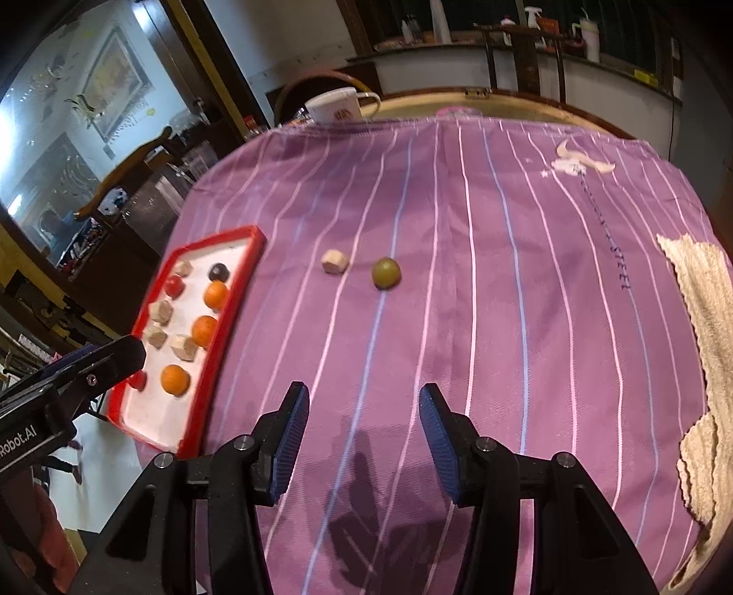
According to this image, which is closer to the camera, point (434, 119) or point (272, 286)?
point (272, 286)

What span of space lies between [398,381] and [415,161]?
0.312m

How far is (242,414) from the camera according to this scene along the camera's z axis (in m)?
0.231

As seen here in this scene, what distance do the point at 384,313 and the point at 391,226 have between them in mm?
109

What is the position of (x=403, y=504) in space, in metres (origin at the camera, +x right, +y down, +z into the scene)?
(0.028, 0.128, 0.158)

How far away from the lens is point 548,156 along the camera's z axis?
0.312 metres

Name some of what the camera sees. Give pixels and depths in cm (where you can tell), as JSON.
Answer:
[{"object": "beige towel", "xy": [705, 357]}, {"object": "green round fruit", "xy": [385, 272], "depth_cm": 24.9}, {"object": "beige chunk", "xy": [335, 261], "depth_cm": 27.4}, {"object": "white mug", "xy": [336, 105], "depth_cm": 40.0}, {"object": "red-rimmed white tray", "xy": [208, 366], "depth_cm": 24.3}]

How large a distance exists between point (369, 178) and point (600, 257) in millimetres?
316

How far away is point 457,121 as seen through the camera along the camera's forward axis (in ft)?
1.327

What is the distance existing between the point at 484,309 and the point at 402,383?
0.093 m

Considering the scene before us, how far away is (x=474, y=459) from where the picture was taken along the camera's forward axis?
0.229 feet

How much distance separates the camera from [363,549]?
14.7 centimetres

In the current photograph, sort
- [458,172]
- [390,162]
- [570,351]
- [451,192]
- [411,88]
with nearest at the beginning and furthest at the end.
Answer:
[570,351]
[451,192]
[458,172]
[390,162]
[411,88]

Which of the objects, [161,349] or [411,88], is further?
[411,88]

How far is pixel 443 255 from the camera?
0.260m

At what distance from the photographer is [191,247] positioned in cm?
38.6

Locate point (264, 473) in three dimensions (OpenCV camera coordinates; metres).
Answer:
(-0.026, 0.042, 0.063)

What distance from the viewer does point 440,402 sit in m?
0.100
